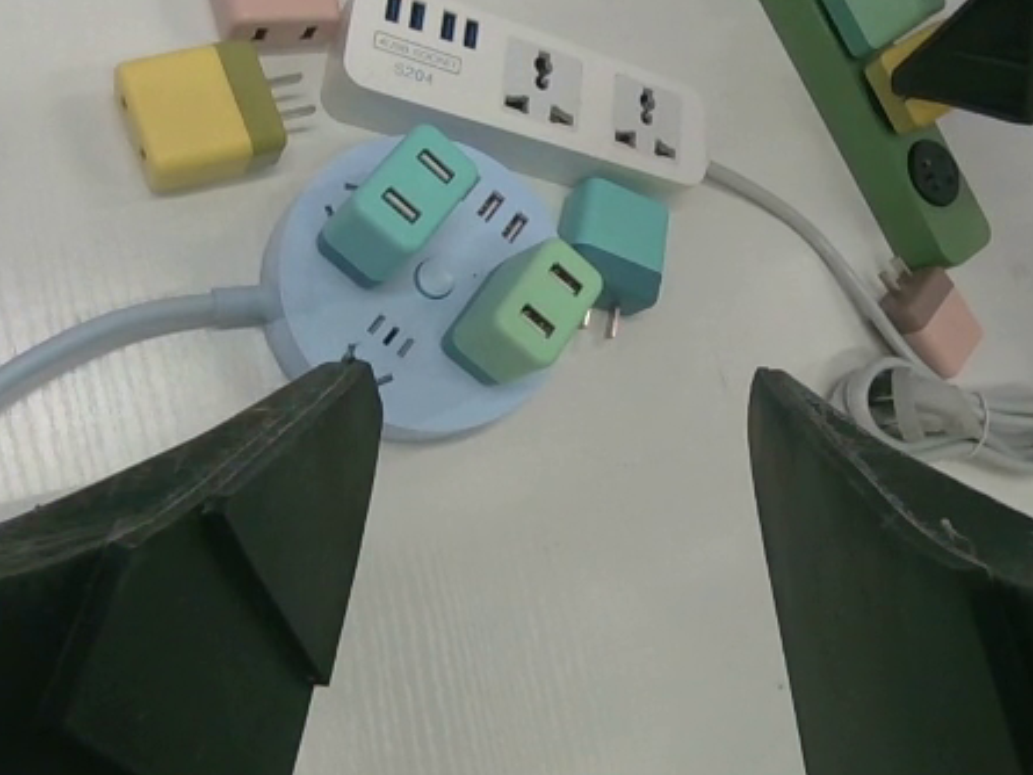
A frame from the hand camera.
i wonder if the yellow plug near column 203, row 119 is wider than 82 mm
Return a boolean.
False
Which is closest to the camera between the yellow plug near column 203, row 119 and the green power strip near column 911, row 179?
That would be the yellow plug.
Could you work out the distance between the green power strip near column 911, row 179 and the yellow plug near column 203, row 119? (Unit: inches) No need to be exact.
I'd say 13 in.
